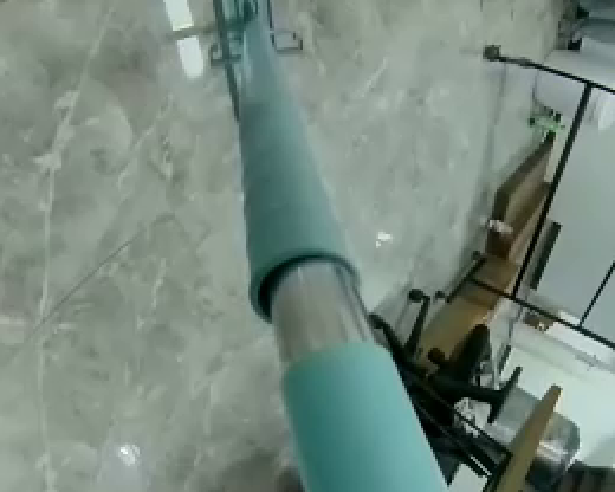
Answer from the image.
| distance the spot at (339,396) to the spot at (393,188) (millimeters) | 1198 |
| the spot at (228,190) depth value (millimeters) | 773 |
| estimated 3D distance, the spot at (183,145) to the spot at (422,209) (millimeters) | 1021 |
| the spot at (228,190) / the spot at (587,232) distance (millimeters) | 3028 |
